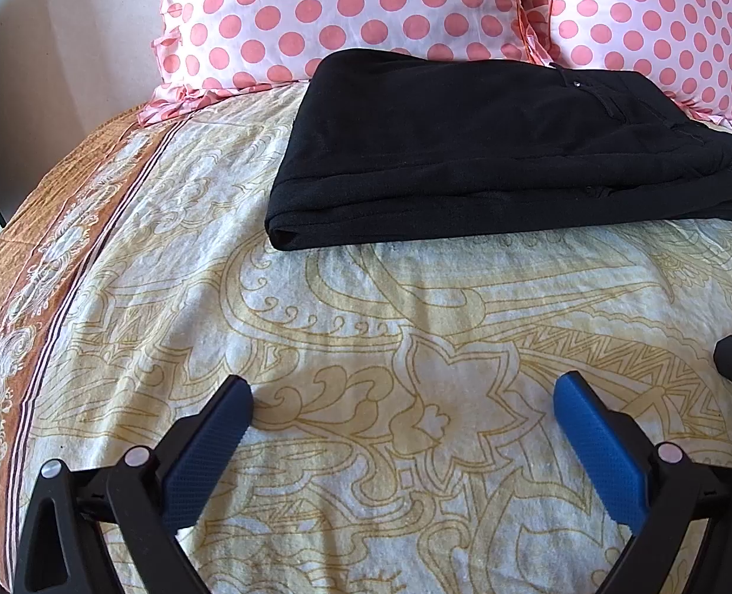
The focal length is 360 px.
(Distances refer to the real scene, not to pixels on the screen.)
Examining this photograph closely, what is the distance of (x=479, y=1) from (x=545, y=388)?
1.319 feet

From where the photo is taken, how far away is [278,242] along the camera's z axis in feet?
0.531

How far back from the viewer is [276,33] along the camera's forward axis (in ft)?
0.999

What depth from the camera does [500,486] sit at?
0.092m

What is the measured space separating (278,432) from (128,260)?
0.141m

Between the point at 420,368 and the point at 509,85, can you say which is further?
the point at 509,85

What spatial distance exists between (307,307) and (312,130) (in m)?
0.111

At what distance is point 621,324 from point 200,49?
0.464 metres

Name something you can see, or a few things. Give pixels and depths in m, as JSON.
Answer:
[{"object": "bedspread", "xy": [407, 342], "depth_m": 0.129}]

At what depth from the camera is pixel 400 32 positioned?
1.005 ft

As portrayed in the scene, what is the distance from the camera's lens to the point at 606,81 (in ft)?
0.819

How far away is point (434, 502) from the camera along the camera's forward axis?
0.304 ft

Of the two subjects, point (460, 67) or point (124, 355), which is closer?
point (124, 355)

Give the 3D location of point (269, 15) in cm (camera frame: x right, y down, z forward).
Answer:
(-11.3, -29.5, 29.1)

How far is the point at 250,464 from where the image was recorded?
105 millimetres

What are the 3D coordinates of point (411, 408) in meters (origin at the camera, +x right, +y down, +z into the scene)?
(0.014, 0.036, 0.113)

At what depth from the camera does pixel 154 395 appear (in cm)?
12.1

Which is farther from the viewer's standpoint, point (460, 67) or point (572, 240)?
point (460, 67)
